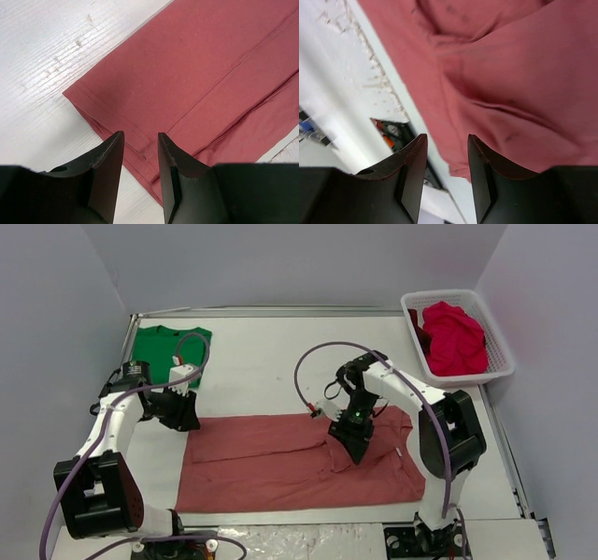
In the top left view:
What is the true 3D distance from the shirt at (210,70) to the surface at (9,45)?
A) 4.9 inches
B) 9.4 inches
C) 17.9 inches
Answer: B
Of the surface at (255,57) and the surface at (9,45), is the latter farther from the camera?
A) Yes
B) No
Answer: B
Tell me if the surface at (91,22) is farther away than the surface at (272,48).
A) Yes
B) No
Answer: B
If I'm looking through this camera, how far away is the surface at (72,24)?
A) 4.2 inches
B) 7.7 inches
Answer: B
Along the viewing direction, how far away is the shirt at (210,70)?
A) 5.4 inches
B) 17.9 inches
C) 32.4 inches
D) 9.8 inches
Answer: D
